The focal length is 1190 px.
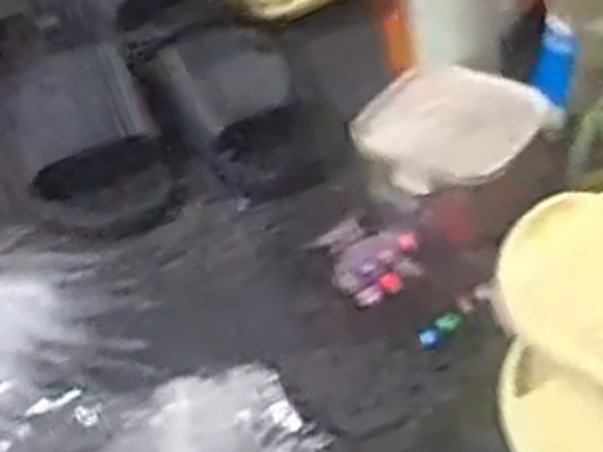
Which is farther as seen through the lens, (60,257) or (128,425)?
(60,257)

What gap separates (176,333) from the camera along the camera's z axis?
743mm

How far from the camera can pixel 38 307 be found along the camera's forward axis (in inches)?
30.31

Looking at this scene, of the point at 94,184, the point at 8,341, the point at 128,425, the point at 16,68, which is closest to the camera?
the point at 128,425

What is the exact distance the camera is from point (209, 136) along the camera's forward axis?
33.11 inches

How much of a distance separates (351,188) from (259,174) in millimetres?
66

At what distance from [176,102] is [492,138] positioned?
0.746 ft

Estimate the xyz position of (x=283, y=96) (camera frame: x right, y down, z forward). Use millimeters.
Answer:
(-13, -92, 847)

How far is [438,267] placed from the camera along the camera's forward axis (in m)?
0.751

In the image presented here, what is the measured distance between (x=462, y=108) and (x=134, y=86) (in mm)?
238

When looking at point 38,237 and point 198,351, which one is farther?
point 38,237

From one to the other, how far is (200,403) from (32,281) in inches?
7.07

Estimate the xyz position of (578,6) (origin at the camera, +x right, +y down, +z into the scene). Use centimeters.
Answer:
(18.4, -14.6, 78.3)

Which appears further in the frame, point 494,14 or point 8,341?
point 494,14

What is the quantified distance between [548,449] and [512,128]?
0.248 meters

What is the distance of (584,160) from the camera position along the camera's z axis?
29.61 inches

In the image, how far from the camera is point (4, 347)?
0.737m

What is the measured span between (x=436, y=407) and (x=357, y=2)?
0.495 m

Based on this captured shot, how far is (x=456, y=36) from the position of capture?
0.827 meters

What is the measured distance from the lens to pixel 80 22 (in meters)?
0.914

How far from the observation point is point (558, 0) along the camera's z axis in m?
0.800

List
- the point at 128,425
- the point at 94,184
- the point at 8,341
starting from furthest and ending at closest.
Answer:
the point at 94,184, the point at 8,341, the point at 128,425

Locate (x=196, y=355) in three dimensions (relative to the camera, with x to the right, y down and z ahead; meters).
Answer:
(-0.064, 0.078, 0.728)
